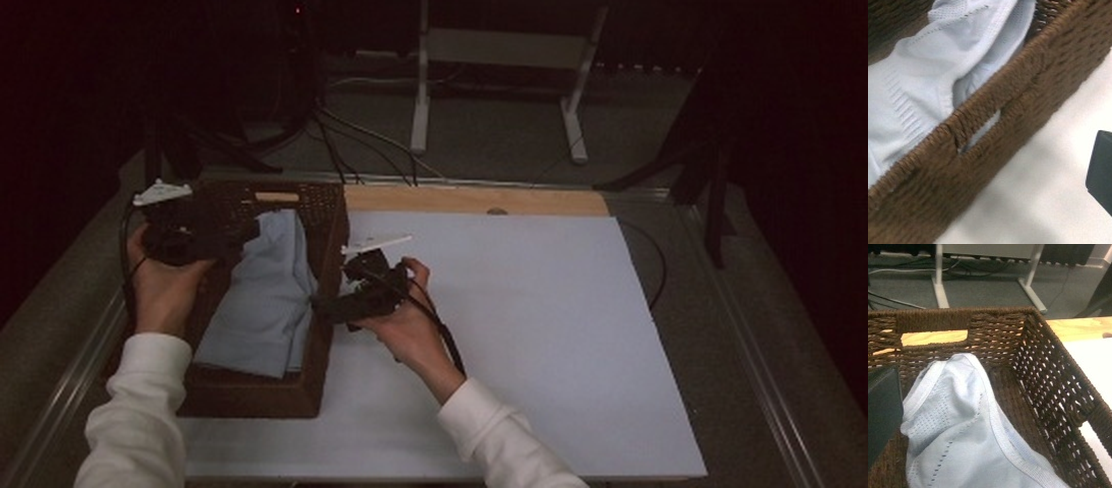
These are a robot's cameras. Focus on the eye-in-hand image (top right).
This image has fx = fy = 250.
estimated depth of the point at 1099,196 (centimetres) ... 9.2
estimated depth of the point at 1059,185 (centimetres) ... 23.3
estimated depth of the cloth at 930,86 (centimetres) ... 21.7
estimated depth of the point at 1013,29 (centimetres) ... 28.5
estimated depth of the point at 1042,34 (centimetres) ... 16.4
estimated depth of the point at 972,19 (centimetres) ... 25.3
